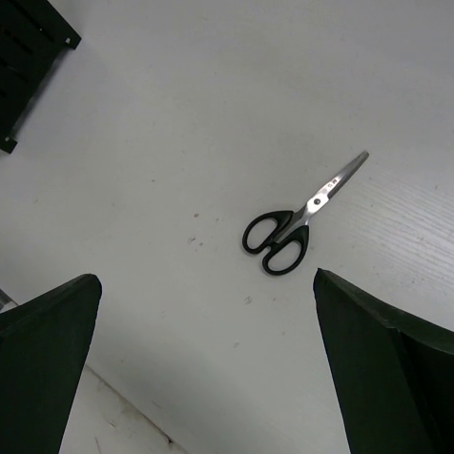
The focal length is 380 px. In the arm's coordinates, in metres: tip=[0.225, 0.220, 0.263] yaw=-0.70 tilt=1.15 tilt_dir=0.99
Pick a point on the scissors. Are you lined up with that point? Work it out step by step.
Scissors: pixel (292, 224)
Spot straight below the gripper: (279, 311)
Gap right in the image ≈ 0.018 m
Gap up in the image ≈ 0.086 m
Image right, in the arm's axes = (cos(yaw), sin(yaw)) = (cos(-0.70), sin(-0.70)) = (0.765, -0.644)
Image up, in the arm's axes = (-sin(yaw), cos(yaw)) = (0.644, 0.765)
Move = gap right * image right + gap up * image up = 0.018 * (0.765, -0.644) + 0.086 * (0.644, 0.765) = (0.069, 0.054) m
New position = tip + move = (0.225, 0.220) + (0.069, 0.054) = (0.294, 0.274) m
Length of the move = sqrt(0.069^2 + 0.054^2) = 0.088 m
Lined up (within 0.02 m)? 0.088 >= 0.02, so no
